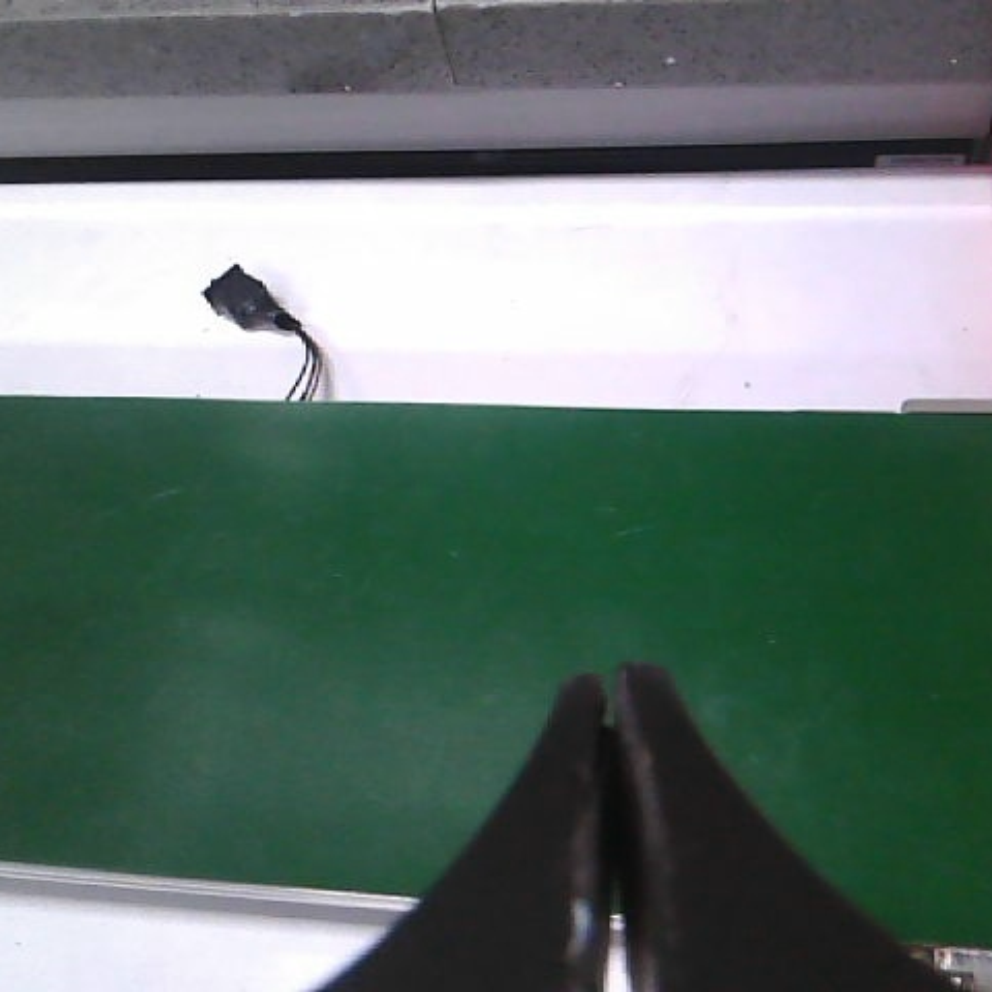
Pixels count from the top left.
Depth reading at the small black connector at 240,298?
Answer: It's 16.8 inches away.
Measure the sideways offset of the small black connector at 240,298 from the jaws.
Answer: Something like 6.0 inches left.
